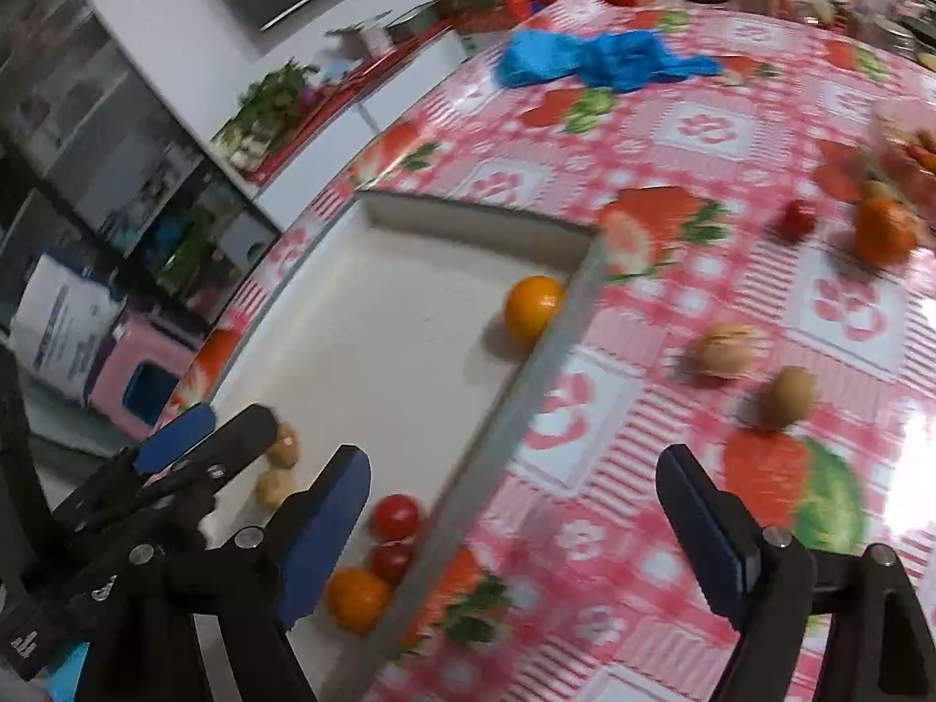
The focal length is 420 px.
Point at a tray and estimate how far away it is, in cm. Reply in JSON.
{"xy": [383, 349], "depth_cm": 25.1}
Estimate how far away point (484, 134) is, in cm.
34.9
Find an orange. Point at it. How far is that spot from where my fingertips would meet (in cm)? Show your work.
Where the fingertips would meet: at (514, 455), depth ~ 12.9 cm
Orange: at (531, 303), depth ~ 19.8 cm
Forward = object depth - fingertip depth = 19.8 - 12.9 = 6.9 cm
Right of the fingertips ~ 0.9 cm
Down from the fingertips ~ -5.4 cm
Total distance = sqrt(forward**2 + right**2 + down**2) = sqrt(6.9**2 + 0.9**2 + (-5.4)**2) = 8.8 cm
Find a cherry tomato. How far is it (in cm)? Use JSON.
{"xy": [394, 518], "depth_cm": 17.4}
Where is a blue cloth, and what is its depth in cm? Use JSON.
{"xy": [630, 60], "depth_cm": 32.1}
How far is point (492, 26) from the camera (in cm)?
145.1
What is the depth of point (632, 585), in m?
0.149
